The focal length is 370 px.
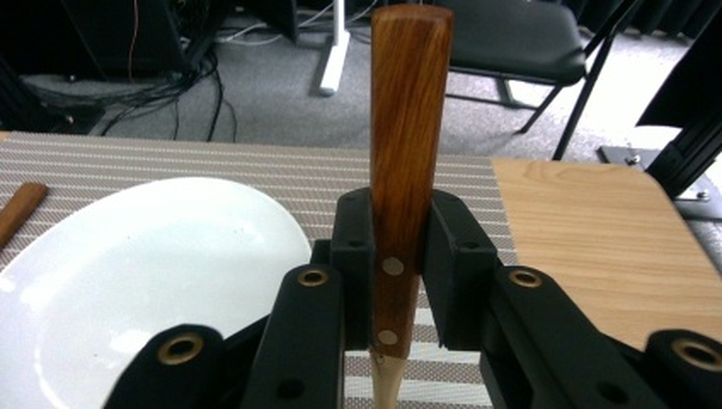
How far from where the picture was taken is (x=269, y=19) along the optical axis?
5.254 feet

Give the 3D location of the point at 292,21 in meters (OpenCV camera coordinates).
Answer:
(-0.273, -0.731, 1.474)

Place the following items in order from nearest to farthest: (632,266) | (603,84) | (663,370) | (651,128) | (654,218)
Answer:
(663,370) < (632,266) < (654,218) < (651,128) < (603,84)

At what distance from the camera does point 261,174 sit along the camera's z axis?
32.2 centimetres

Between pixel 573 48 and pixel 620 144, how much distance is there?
67.9 cm

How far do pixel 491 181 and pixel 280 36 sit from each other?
5.730 feet

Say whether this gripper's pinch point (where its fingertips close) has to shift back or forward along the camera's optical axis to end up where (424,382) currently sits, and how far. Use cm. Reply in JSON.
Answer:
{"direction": "forward", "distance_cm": 10.3}

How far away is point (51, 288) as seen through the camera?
0.24 metres

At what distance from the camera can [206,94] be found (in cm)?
146.3

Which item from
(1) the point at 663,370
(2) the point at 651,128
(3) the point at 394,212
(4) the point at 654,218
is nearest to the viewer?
(1) the point at 663,370

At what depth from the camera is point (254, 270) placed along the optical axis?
0.26 metres

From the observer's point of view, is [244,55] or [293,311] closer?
[293,311]

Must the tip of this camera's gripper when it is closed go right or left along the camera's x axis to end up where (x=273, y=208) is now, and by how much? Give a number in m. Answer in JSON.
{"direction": "left", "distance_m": 0.074}

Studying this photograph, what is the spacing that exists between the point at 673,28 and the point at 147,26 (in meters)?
2.42

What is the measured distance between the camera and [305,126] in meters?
1.35

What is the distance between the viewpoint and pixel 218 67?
1607 mm

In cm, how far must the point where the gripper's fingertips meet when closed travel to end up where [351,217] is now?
2.7

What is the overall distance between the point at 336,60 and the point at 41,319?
1539 millimetres

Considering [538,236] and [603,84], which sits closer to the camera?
[538,236]

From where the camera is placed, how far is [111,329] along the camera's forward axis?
229 mm

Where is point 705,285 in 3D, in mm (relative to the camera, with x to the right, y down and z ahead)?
(247, 58, 263)

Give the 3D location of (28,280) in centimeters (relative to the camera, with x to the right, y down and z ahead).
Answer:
(-21.6, 5.0, 23.9)

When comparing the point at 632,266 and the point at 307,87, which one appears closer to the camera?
the point at 632,266

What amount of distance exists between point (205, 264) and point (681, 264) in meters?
0.35

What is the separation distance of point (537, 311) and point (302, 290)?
0.04 metres

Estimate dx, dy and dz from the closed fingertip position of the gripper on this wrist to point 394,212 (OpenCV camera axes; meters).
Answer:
(-0.001, -0.005, -0.022)

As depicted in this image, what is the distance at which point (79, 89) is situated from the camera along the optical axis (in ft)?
4.59
